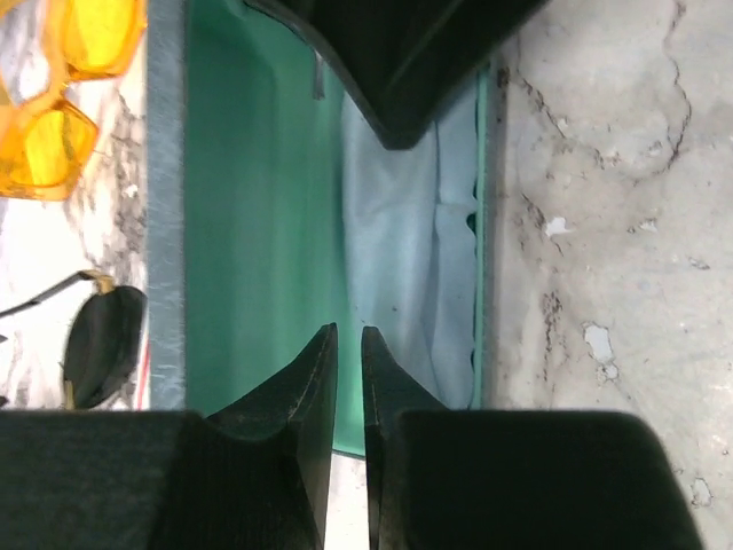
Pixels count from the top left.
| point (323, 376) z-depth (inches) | 4.2 |
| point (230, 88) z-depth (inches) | 5.5 |
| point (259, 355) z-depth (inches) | 6.2 |
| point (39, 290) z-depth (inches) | 11.6 |
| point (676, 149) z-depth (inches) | 5.5 |
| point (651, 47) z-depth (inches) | 5.6 |
